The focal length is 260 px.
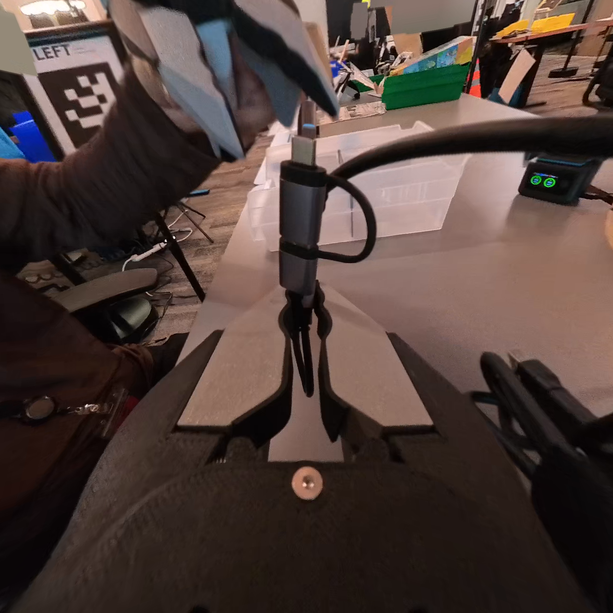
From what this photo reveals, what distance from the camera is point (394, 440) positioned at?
62 millimetres

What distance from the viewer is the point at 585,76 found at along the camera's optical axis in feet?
12.703

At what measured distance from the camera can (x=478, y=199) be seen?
1.431 feet

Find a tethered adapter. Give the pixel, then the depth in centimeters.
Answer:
[300,212], 8.7 centimeters

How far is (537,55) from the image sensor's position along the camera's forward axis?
302.8 cm

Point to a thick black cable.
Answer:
[464, 136]

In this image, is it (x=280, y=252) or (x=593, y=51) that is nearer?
(x=280, y=252)

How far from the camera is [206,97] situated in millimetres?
131

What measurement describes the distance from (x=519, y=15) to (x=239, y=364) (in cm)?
589.0

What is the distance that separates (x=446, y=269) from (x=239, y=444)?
1.108 ft

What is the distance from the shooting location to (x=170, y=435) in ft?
0.202

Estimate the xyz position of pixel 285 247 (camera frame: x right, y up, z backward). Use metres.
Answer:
(-0.008, 0.023, -0.100)

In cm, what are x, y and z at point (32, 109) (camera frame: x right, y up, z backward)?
(-61.1, 44.1, -57.4)

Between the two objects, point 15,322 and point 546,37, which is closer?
point 15,322

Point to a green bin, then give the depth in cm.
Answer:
[421, 86], 94.2 cm

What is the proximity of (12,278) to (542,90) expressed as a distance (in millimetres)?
6026

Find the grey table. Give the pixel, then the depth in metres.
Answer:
(464, 298), 0.288 metres

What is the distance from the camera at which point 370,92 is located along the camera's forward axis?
4.512ft

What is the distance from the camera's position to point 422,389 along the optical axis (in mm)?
74

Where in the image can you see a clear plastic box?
(381,199)

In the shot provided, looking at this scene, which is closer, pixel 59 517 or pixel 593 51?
pixel 59 517

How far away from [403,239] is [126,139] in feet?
1.170
